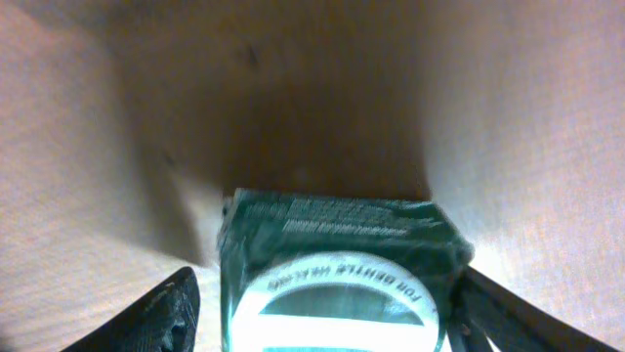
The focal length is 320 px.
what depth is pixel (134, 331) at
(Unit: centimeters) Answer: 6.4 cm
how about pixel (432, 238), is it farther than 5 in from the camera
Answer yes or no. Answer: no
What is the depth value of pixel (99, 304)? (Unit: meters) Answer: 0.112 m
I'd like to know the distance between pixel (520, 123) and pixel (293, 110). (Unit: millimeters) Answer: 65 mm
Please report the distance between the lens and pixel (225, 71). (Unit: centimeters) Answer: 8.5 cm
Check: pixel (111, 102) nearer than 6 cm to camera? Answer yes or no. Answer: no
